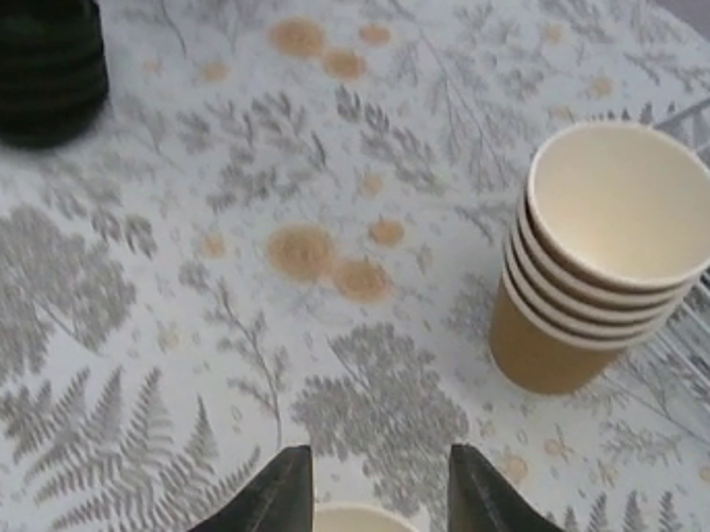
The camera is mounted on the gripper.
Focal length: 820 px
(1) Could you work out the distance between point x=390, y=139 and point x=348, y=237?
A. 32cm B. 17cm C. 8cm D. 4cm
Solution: C.
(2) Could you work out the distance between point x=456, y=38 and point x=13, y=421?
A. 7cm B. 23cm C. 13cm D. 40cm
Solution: D.
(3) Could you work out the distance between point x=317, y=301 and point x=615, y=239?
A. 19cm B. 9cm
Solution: A.
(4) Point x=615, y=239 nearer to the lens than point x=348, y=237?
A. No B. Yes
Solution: B.
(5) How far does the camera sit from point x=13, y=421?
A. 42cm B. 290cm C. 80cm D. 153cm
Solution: A.
